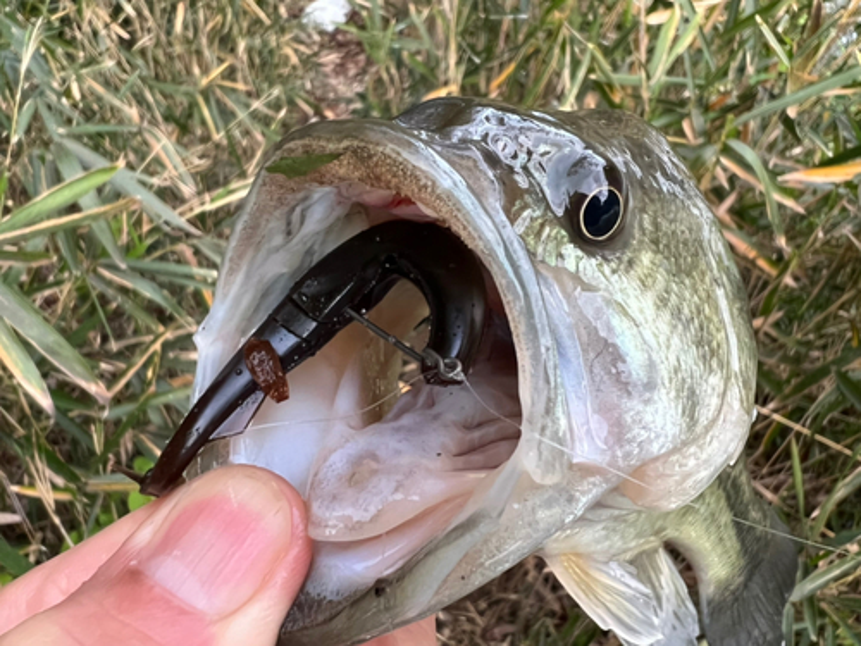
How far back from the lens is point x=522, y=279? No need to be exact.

Looks like 15 centimetres.

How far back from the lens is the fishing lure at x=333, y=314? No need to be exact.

Looks like 16 centimetres.

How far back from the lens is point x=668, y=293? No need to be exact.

Looks like 17 centimetres.

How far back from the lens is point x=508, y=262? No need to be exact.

Looks like 15 centimetres.

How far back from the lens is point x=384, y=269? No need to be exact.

Looks like 17 centimetres.

